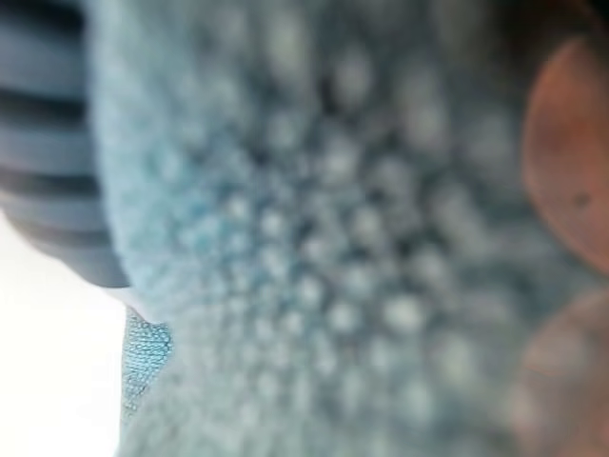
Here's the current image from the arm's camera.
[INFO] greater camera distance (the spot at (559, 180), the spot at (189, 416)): the spot at (559, 180)
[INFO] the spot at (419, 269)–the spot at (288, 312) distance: 26 mm
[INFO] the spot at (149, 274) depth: 68 mm
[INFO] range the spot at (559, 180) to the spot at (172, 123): 102 mm
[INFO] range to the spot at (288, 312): 56 mm
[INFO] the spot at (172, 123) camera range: 50 mm
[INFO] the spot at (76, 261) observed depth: 68 mm
